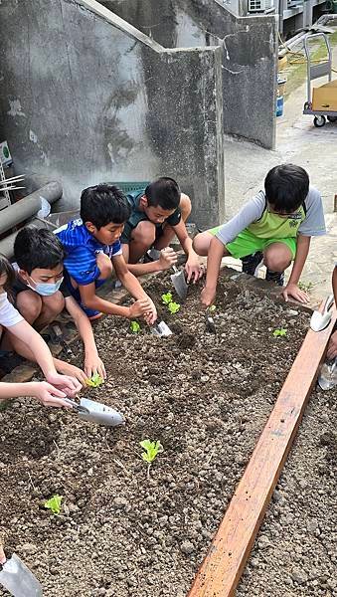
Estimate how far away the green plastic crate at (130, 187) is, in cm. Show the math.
Edge pixels: (107, 182), (148, 182)
Real size ≈ 32.5 cm
Size in the image = 148 - 107 = 41 px
Focal length ≈ 570 px
Distance = focal length * real size / size in the image = 570 * 32.5 / 41 = 451.8 cm
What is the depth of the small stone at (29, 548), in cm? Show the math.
Edge pixels: (19, 546), (37, 549)
Real size ≈ 6.7 cm
Size in the image = sqrt((37 - 19)^2 + (549 - 546)^2) = 18 px
Distance = focal length * real size / size in the image = 570 * 6.7 / 18 = 212.2 cm
